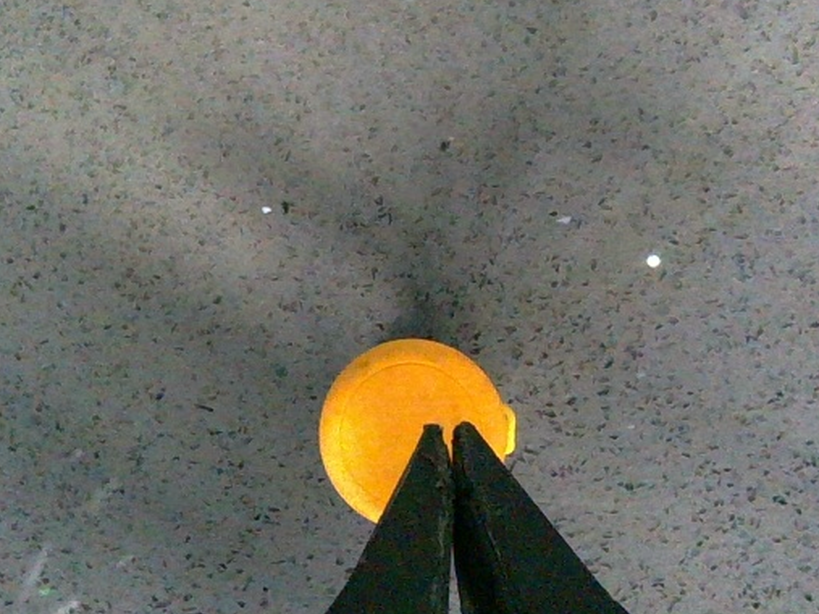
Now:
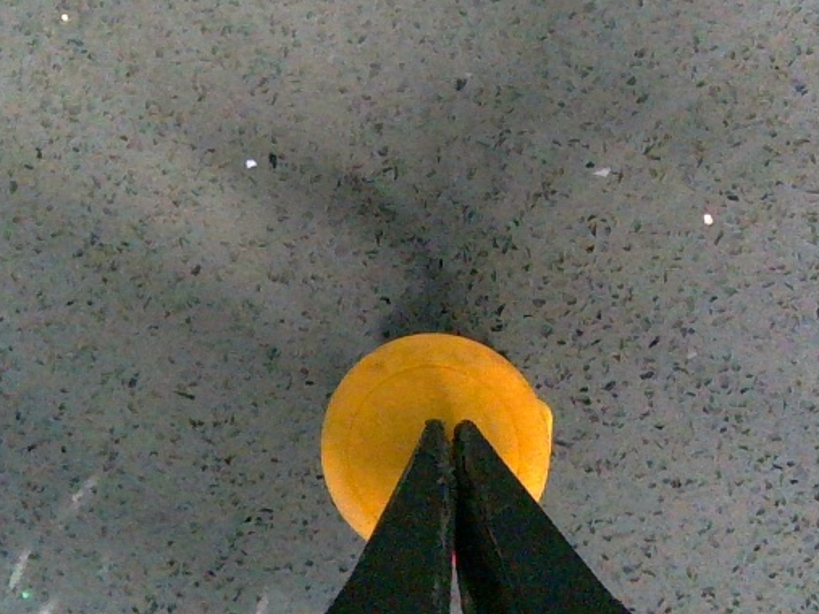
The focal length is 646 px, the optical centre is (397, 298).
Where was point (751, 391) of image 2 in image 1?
[692, 406]
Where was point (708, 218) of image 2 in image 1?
[653, 259]
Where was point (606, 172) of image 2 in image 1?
[567, 219]
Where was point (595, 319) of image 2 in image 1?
[558, 343]
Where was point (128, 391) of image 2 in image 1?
[155, 404]
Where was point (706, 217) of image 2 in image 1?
[652, 258]
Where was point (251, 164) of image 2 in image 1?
[266, 210]
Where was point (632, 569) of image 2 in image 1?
[592, 562]
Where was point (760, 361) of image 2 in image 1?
[699, 380]
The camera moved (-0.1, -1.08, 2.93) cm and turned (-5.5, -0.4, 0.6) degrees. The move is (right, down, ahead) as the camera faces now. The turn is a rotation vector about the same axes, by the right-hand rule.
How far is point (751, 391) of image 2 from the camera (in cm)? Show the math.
Match in image 1: (692, 406)
Lens distortion: small
Corrected for the turn = (692, 406) rotated by (5.5, 0.4, -0.6) degrees = (695, 340)
Shift in x = 695 - 751 = -56 px
Pixels from centre = 695 - 397 = 298 px
Depth = (focal length * move right - pixels from centre * move ahead) / shift = (646 * (-0.1) - 298 * 2.93) / (-56) = (-64.6 - 873.14) / (-56) = -937.74 / (-56) = 16.7 cm
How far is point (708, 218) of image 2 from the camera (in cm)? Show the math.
Match in image 1: (653, 259)
Lens distortion: small
Corrected for the turn = (653, 259) rotated by (5.5, 0.4, -0.6) degrees = (660, 193)
Shift in x = 660 - 708 = -48 px
Pixels from centre = 660 - 397 = 263 px
Depth = (focal length * move right - pixels from centre * move ahead) / shift = (646 * (-0.1) - 263 * 2.93) / (-48) = (-64.6 - 770.59) / (-48) = -835.19 / (-48) = 17.4 cm
